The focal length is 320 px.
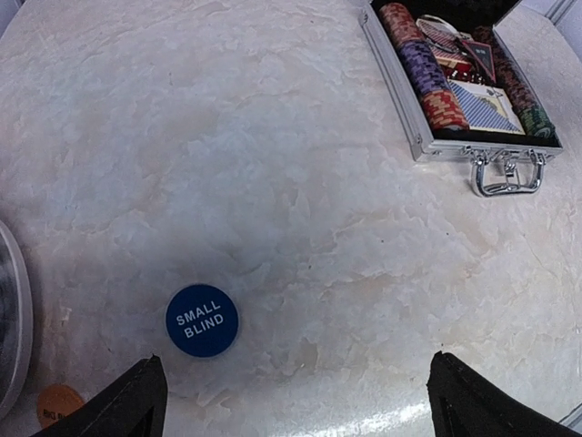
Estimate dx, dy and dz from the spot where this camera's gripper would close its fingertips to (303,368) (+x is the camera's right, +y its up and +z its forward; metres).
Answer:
(0.006, -0.049, 0.105)

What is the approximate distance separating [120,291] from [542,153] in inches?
16.18

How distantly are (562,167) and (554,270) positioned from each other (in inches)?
5.94

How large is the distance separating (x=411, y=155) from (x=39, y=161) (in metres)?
0.337

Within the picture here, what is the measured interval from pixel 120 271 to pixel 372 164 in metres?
0.214

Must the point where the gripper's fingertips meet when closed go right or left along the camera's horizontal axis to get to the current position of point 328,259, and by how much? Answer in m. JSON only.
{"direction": "right", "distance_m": 0.025}

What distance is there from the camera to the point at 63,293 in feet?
0.630

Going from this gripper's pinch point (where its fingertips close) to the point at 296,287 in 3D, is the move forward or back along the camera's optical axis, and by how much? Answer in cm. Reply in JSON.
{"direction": "forward", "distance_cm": 12.4}

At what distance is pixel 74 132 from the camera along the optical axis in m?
0.238

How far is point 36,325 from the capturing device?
0.589 feet

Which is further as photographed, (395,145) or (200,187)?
(395,145)

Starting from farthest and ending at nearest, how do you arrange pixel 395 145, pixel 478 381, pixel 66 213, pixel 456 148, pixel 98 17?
pixel 98 17
pixel 395 145
pixel 456 148
pixel 66 213
pixel 478 381

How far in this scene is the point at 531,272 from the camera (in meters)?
0.246

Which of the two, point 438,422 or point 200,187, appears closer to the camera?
point 438,422

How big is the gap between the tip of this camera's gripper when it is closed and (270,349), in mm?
113

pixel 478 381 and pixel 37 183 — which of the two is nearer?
pixel 478 381

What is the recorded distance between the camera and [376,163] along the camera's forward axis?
261 mm

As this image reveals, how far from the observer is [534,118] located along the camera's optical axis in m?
0.268

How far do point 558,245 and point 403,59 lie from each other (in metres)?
0.257

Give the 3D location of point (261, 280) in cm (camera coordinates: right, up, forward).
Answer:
(-2.1, -4.2, 21.6)

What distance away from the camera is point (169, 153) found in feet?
0.791

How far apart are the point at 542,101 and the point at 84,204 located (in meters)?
0.567

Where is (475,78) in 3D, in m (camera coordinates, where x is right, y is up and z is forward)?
(0.207, 0.158, 0.299)

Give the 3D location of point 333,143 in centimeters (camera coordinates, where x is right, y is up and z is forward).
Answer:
(3.5, 6.3, 26.3)

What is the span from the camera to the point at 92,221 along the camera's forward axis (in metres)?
0.214

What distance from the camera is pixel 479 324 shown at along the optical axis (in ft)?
0.731

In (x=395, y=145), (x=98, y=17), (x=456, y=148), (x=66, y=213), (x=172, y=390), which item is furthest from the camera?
(x=98, y=17)
